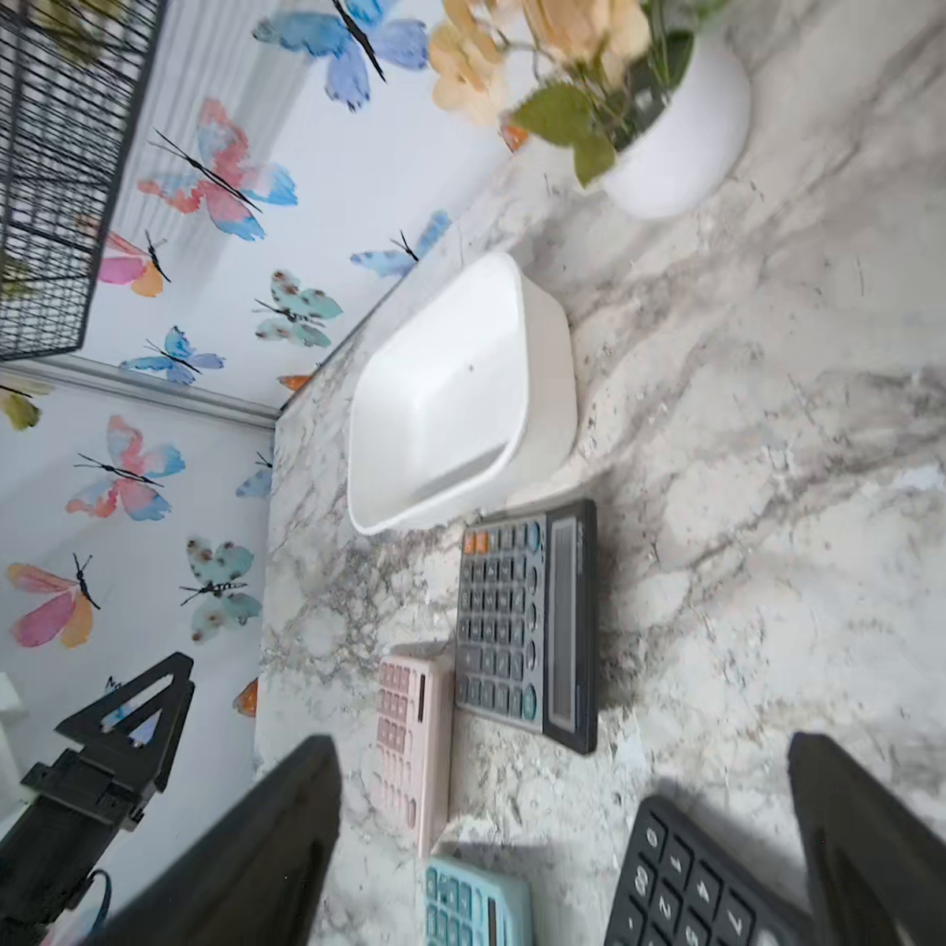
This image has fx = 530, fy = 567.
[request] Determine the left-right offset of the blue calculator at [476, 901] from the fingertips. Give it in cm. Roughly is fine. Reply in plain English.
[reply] Close to 5 centimetres to the left.
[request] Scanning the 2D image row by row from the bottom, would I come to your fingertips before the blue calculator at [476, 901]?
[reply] No.
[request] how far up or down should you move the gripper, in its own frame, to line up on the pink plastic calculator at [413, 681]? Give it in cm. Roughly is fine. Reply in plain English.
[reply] It's 24 centimetres down.
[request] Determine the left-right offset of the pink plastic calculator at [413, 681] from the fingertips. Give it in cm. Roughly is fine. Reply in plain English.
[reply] Close to 11 centimetres to the left.
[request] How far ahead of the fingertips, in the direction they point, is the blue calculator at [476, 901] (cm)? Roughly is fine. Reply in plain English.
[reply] It's 12 centimetres.
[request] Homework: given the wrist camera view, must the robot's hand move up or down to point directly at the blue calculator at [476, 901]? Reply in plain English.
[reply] The answer is down.
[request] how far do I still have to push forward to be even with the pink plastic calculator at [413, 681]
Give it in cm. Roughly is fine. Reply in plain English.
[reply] Close to 24 centimetres.
